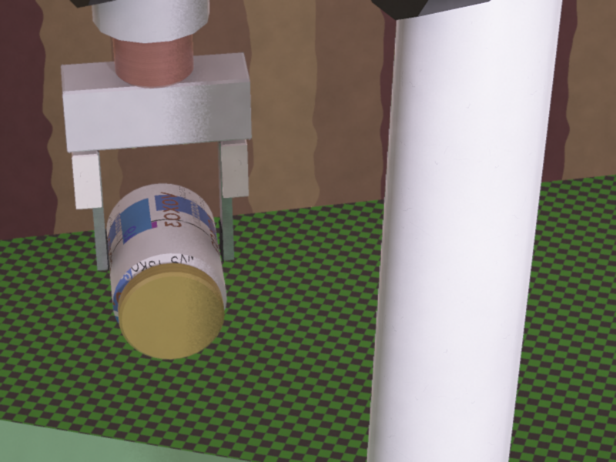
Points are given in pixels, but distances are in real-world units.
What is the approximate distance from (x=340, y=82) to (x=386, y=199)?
244.9 centimetres

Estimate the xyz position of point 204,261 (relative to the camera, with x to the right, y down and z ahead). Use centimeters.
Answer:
(-7.0, 2.1, 141.6)

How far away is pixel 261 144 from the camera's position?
11.457ft

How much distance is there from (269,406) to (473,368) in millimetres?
2010

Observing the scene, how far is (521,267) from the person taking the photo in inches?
40.50

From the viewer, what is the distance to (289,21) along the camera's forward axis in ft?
11.135

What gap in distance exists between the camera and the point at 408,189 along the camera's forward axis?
3.283 ft

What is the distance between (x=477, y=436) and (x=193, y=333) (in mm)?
386

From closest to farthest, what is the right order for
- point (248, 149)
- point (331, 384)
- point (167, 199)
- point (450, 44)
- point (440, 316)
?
point (450, 44) → point (440, 316) → point (167, 199) → point (331, 384) → point (248, 149)

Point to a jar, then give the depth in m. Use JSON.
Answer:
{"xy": [165, 271], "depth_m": 1.395}

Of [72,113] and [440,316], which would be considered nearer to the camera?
[440,316]

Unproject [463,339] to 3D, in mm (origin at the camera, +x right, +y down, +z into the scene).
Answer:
(77, 54, 1035)

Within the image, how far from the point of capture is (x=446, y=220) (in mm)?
998

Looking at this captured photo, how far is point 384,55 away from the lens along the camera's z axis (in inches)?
136.23

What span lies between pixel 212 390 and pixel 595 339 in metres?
0.598

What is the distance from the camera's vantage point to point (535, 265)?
3.397m

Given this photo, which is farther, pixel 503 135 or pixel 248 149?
pixel 248 149

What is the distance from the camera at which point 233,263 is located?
3405mm
